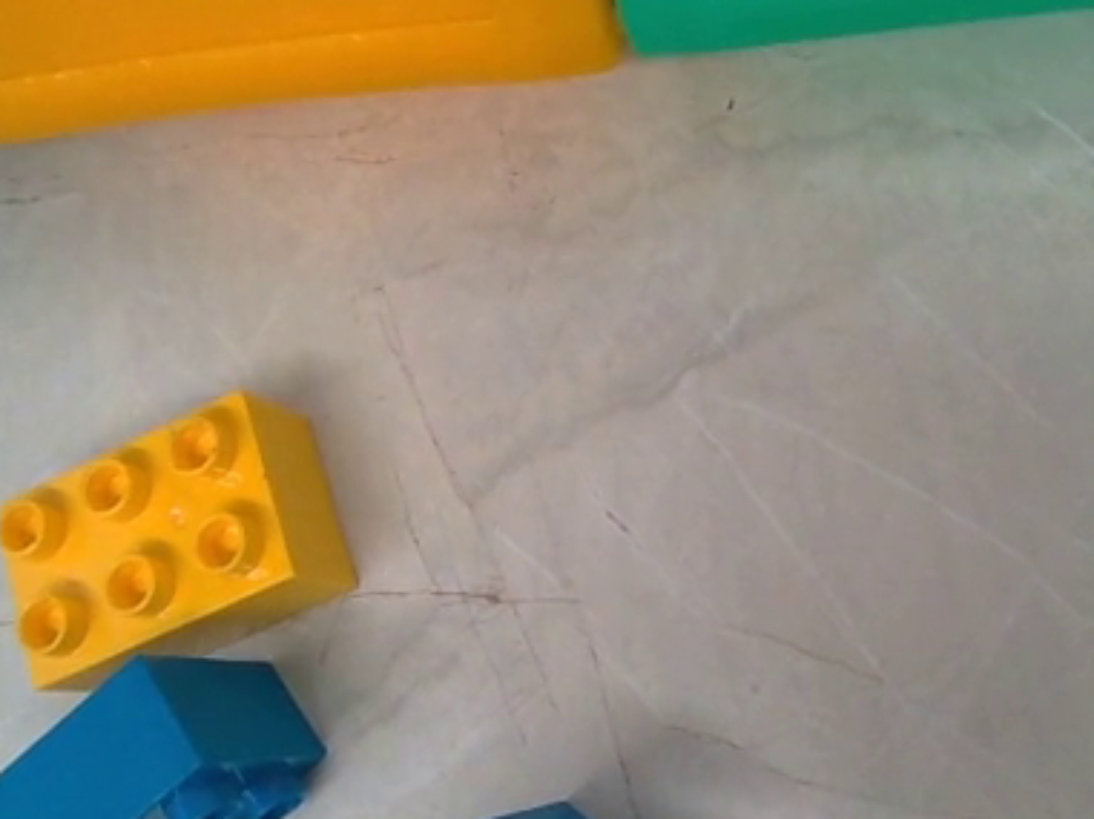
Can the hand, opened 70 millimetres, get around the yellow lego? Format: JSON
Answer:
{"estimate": true}
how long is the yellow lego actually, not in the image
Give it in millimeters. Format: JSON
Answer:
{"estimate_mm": 52}
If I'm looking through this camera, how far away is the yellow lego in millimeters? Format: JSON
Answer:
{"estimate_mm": 173}
